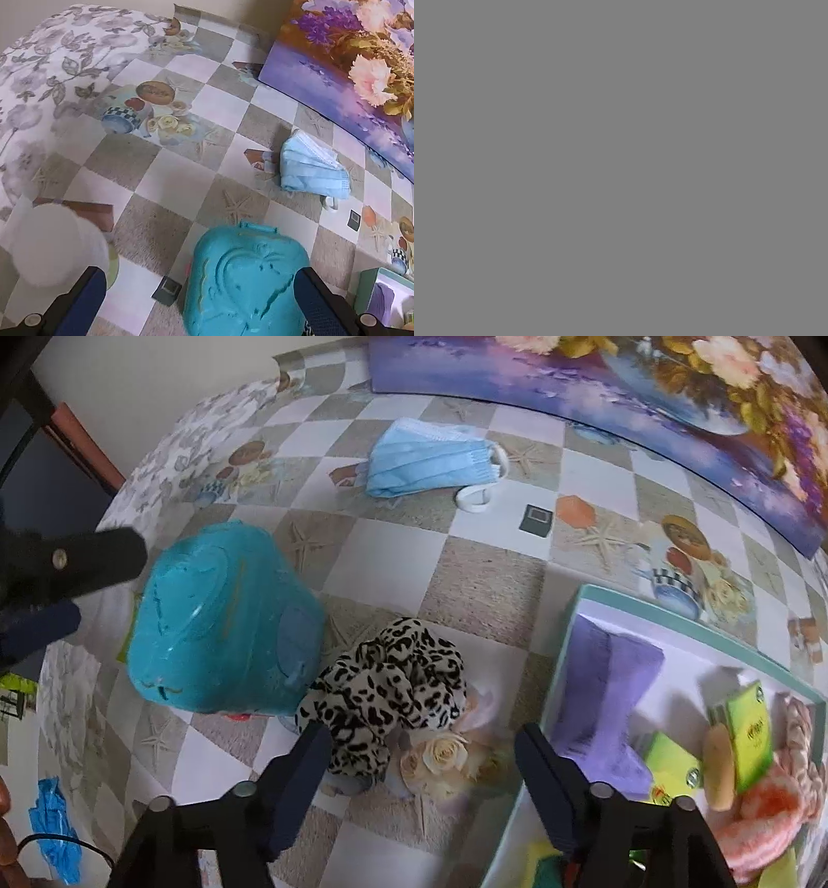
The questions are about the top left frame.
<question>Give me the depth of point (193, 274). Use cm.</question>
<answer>13.5</answer>
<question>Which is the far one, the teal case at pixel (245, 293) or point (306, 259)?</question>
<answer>point (306, 259)</answer>
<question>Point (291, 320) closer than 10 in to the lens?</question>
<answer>Yes</answer>
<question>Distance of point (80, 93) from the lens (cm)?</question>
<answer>28.8</answer>
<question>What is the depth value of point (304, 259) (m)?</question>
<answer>0.148</answer>
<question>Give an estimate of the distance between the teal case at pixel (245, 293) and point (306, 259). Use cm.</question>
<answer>5.1</answer>
